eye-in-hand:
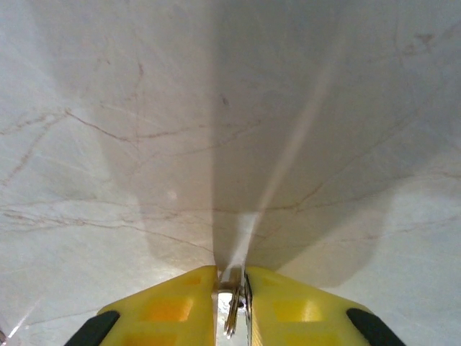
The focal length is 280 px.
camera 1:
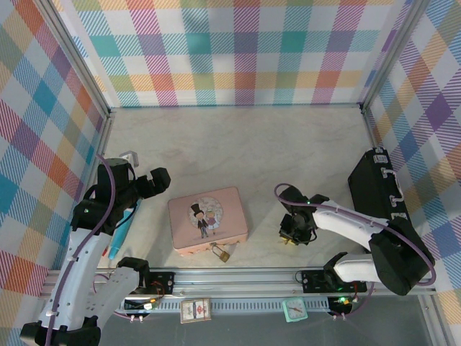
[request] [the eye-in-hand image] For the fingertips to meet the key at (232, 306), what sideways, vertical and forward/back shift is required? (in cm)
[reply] 0.0 to the right, then 1.1 down, then 0.1 back
